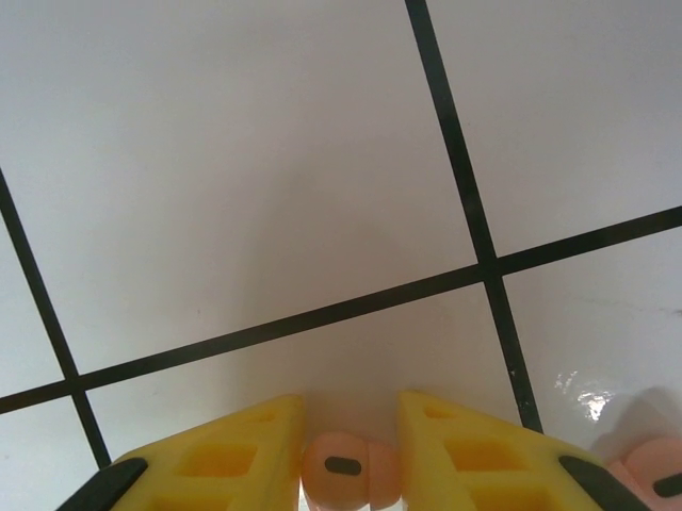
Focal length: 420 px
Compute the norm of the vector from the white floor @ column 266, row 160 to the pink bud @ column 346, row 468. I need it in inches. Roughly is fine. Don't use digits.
three inches
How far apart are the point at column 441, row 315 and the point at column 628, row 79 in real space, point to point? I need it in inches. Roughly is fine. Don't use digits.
two inches
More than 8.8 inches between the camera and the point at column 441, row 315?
no
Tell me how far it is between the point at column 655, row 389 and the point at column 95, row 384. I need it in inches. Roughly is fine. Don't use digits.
five inches
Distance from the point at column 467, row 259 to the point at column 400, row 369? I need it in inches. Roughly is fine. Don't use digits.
one inch
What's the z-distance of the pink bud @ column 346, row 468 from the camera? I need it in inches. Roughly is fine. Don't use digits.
four inches
